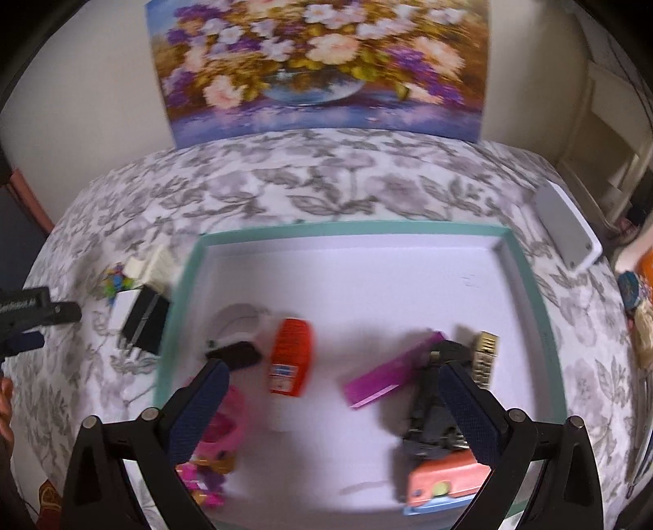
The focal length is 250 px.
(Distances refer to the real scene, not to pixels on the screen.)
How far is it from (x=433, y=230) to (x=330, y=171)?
15.3cm

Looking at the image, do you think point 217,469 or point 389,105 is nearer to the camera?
point 217,469

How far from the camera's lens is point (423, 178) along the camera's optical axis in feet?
0.867

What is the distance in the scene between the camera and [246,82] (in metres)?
0.297

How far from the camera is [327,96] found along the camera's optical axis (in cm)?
31.2

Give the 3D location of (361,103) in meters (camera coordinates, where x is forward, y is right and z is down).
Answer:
(0.314, 0.048, -0.286)

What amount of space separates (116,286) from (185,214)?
129 mm

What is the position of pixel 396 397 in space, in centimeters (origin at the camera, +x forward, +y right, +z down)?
(15.2, 4.3, 7.4)

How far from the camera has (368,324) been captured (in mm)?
180

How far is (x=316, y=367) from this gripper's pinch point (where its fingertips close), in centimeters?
4.4

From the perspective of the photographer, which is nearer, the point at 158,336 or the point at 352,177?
the point at 158,336

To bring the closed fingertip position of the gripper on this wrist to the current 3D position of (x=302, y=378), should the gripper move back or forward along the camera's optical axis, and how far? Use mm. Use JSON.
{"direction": "forward", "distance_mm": 21}

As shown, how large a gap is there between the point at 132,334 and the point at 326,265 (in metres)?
0.175

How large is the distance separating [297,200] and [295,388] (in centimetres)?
19.5

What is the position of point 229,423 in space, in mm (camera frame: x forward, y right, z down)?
(135, -65, 88)

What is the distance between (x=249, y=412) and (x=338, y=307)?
10.2 cm

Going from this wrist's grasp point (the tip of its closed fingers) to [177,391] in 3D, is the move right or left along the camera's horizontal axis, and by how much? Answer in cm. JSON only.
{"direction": "left", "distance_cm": 5.7}

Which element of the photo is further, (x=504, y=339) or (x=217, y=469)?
(x=504, y=339)

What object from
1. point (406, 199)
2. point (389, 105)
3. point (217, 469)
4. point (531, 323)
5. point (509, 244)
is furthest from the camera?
point (389, 105)

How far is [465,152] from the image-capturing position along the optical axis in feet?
0.996

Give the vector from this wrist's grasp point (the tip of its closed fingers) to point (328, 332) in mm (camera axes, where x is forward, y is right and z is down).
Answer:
(51, -3, -4)

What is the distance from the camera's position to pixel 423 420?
0.400ft

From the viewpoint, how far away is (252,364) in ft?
0.538

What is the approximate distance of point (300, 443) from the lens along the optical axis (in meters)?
0.141

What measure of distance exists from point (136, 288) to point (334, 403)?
0.690ft

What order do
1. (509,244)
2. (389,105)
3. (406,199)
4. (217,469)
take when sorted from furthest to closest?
1. (389,105)
2. (406,199)
3. (509,244)
4. (217,469)

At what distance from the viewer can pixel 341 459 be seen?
0.437 feet
